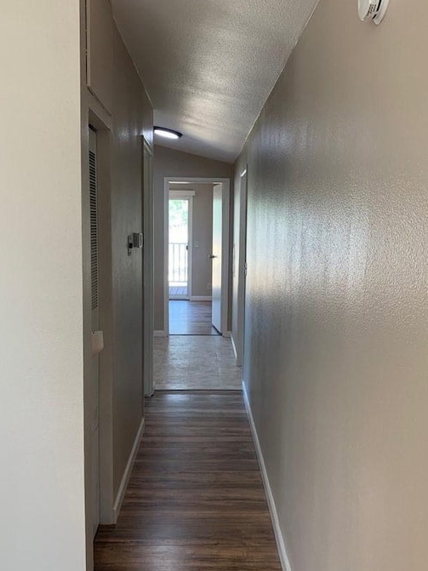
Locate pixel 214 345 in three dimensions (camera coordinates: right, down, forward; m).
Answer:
(0.00, 0.73, 5.88)

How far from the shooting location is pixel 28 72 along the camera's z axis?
1566 mm

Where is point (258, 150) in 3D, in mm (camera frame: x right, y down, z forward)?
(315, -963, 3421)

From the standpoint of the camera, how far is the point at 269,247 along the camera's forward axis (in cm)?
276

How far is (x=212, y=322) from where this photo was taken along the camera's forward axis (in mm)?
7165

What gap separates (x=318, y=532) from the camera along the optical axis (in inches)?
57.8

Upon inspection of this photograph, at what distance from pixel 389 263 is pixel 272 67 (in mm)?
1748

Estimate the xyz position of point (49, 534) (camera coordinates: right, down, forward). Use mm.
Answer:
(-593, 901, 1736)

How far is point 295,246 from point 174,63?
4.41ft

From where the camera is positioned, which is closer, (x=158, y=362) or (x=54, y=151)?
(x=54, y=151)

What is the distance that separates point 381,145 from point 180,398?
340cm

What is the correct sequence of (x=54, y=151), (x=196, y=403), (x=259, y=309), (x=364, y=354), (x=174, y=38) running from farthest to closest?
(x=196, y=403), (x=259, y=309), (x=174, y=38), (x=54, y=151), (x=364, y=354)

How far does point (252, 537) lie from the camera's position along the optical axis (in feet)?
7.42

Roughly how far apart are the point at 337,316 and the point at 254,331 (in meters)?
2.17

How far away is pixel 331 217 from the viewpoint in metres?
1.39

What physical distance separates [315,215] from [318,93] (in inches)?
15.4

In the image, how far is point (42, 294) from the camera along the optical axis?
5.41ft

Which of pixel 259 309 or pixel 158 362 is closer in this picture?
pixel 259 309

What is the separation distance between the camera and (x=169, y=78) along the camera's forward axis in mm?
2896

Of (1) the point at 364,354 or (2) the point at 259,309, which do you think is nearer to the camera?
(1) the point at 364,354

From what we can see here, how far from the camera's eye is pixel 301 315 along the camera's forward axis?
5.82 feet

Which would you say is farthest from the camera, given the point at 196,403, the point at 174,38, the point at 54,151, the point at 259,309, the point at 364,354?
the point at 196,403

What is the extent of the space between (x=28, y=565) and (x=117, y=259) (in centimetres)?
129
